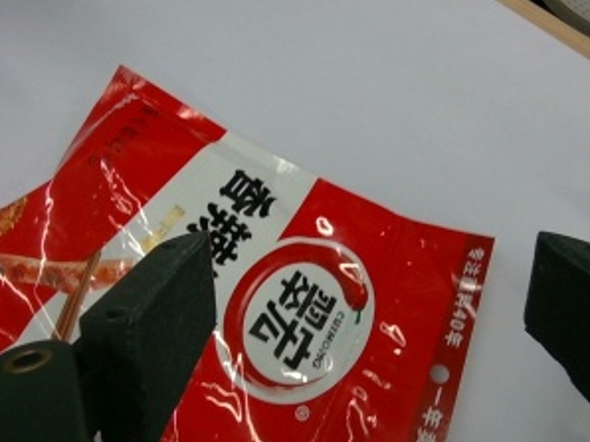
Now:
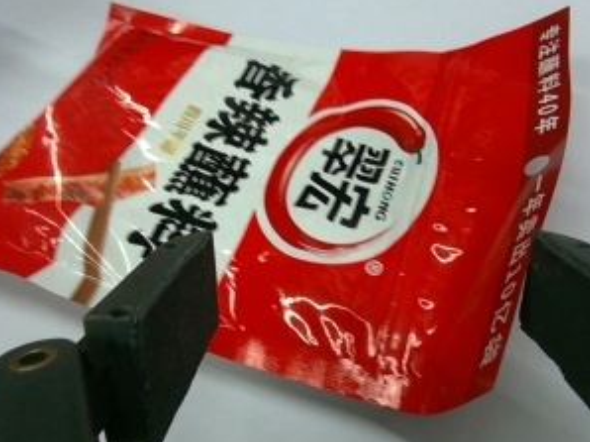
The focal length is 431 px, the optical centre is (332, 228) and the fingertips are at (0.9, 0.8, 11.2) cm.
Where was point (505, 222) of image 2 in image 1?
[409, 420]
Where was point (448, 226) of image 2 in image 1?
[368, 393]
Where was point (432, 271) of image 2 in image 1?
[347, 430]
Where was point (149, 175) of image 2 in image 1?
[124, 269]
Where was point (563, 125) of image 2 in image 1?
[464, 347]
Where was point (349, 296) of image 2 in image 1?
[277, 436]
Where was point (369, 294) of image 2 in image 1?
[293, 438]
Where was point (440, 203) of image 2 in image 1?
[366, 368]
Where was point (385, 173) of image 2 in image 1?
[328, 322]
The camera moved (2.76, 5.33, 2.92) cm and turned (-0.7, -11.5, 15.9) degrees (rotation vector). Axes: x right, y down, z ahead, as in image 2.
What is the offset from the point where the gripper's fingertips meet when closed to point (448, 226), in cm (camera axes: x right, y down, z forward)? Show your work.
Same point in image 1: (368, 393)
Lens distortion: small
With the camera's turn undone = (368, 393) rotated by (0.7, 11.5, -15.9) degrees = (502, 366)
Shift in y = 366 - 226 = 140 px
Pixels from centre = 366 - 228 = 138 px
Depth = (focal length * move down - pixels from centre * move ahead) / shift = (431 * 5.33 - 138 * 2.92) / 140 = (2297.23 - 402.96) / 140 = 1894.27 / 140 = 13.5 cm
Right of the camera = (x - centre x) * depth / focal length = (448 - 332) * 13.5 / 431 = 3.6 cm
Down from the camera = (y - centre y) * depth / focal length = (226 - 228) * 13.5 / 431 = -0.1 cm
From the fingertips = (right, down, depth) - fingertips = (3.6, -0.1, 13.5) - (0.9, 0.8, 11.2) = (2.7, -0.9, 2.3) cm
If I closed now, would that point be between the fingertips? no
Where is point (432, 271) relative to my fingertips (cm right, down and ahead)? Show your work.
Same point in image 1: (347, 430)
Lens distortion: small
With the camera's turn undone = (347, 430) rotated by (0.7, 11.5, -15.9) degrees = (491, 407)
Shift in y = 407 - 271 = 136 px
Pixels from centre = 407 - 228 = 179 px
Depth = (focal length * move down - pixels from centre * move ahead) / shift = (431 * 5.33 - 179 * 2.92) / 136 = (2297.23 - 522.68) / 136 = 1774.55 / 136 = 13.0 cm
Right of the camera = (x - centre x) * depth / focal length = (432 - 332) * 13.0 / 431 = 3.0 cm
Down from the camera = (y - centre y) * depth / focal length = (271 - 228) * 13.0 / 431 = 1.3 cm
From the fingertips = (right, down, depth) - fingertips = (3.0, 1.3, 13.0) - (0.9, 0.8, 11.2) = (2.1, 0.5, 1.8) cm
If I closed now, would that point be between the fingertips? no
